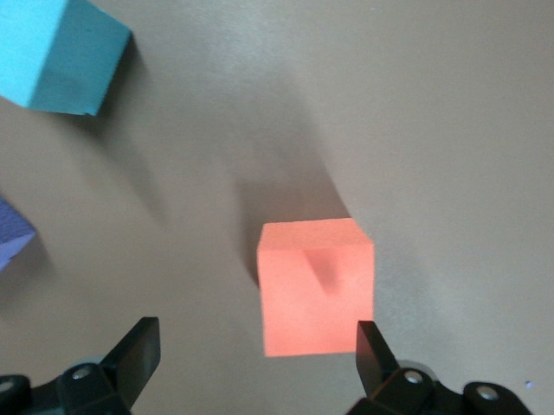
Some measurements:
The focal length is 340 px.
Input: Which is closer to the manipulator's fingertips, the orange block at (314, 263) or the blue block at (62, 47)?
Output: The orange block.
